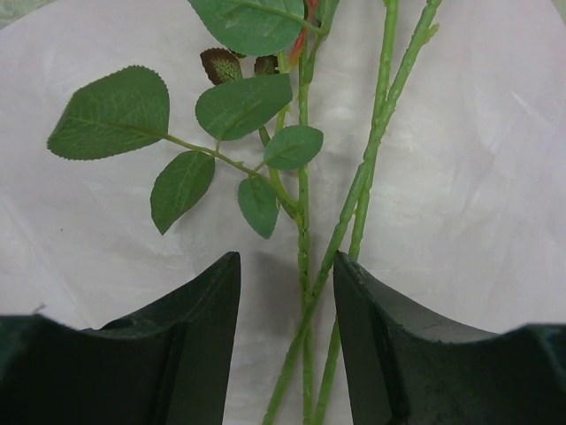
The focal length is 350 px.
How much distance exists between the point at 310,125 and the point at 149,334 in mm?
127

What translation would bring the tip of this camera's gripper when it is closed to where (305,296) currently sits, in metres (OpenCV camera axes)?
(0.009, 0.020, 0.019)

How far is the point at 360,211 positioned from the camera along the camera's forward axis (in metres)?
0.16

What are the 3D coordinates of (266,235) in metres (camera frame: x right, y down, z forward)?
(-0.011, 0.009, 0.169)

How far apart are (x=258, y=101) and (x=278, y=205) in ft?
0.18

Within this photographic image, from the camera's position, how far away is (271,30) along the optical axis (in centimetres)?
12.7

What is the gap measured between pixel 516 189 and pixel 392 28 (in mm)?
96

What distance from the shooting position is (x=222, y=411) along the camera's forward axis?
108 mm

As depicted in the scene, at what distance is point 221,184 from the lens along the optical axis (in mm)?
167

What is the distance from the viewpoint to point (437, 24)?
0.522 ft

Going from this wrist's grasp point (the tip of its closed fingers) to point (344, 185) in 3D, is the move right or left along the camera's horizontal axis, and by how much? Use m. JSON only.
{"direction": "right", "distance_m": 0.028}

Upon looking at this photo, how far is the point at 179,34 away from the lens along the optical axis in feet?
0.53

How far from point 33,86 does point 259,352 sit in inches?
6.65

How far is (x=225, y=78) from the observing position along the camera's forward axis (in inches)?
4.74

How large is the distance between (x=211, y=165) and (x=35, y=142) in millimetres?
90

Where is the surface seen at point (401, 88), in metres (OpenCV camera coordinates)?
(0.047, -0.054, 0.145)

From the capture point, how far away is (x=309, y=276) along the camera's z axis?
169mm

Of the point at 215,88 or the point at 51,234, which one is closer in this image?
the point at 215,88

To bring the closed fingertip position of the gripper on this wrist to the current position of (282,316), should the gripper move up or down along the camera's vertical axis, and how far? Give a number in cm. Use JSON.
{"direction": "down", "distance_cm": 3.1}

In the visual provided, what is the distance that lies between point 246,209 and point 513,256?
0.13m

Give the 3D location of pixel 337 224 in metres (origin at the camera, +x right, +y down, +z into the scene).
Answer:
(0.022, 0.003, 0.160)

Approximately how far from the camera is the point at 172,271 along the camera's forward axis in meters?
0.17

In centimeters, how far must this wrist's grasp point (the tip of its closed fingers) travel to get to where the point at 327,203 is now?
3.7

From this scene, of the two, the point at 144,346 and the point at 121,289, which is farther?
the point at 121,289

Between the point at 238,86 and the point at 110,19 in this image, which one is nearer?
the point at 238,86

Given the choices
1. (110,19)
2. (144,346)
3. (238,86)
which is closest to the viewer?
(144,346)

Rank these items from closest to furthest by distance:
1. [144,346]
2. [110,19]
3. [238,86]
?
[144,346], [238,86], [110,19]
